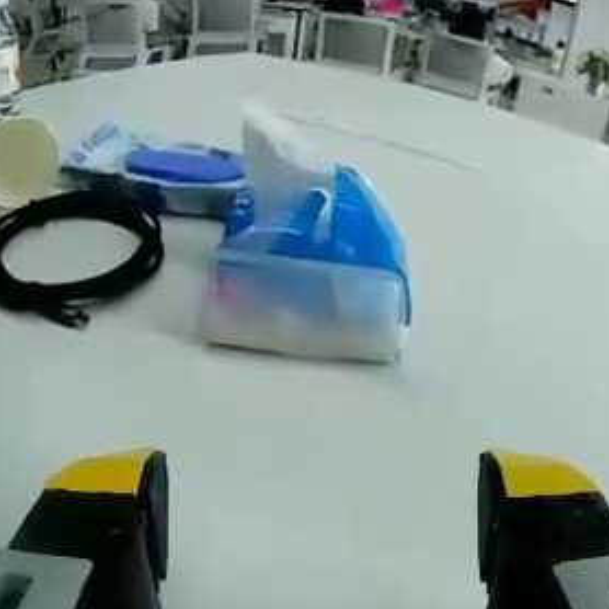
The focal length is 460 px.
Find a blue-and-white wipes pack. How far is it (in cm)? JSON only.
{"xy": [312, 259], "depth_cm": 21.9}
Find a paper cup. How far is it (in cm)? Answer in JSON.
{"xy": [16, 161], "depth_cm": 31.7}
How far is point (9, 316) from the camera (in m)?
0.219
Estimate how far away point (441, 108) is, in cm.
89.4
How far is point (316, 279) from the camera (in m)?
0.220
